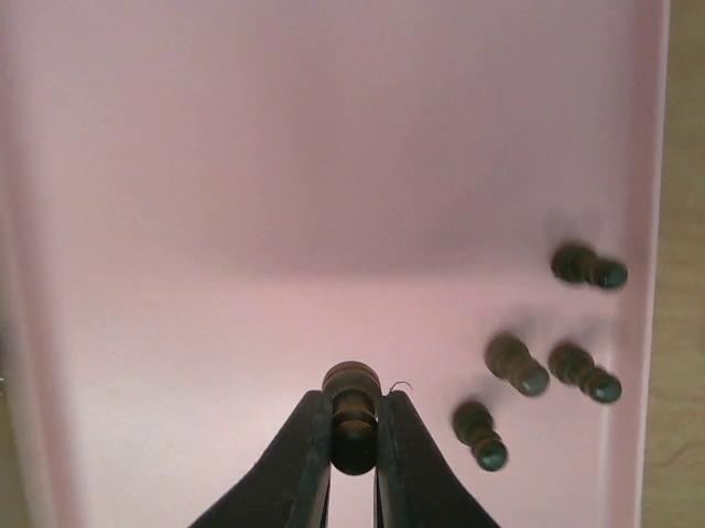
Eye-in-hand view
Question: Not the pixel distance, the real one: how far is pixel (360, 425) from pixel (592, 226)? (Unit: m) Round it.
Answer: 0.12

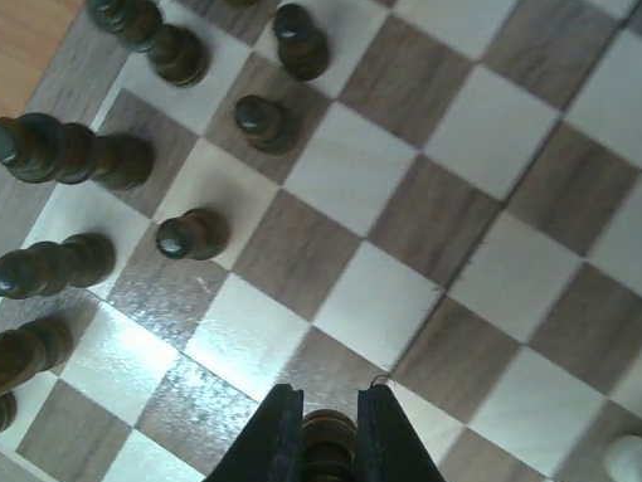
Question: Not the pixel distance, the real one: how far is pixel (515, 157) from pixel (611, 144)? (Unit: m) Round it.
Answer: 0.03

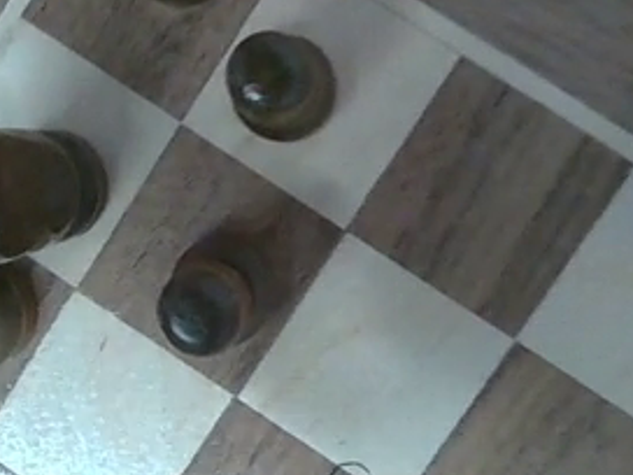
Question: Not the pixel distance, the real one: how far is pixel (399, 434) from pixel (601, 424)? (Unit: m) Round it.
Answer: 0.03

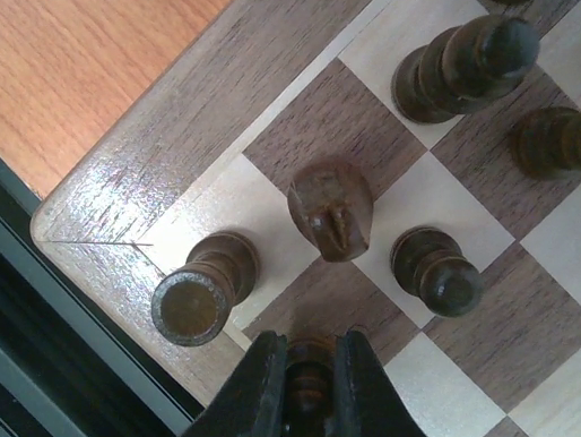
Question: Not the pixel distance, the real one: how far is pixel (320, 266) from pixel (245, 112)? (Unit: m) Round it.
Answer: 0.04

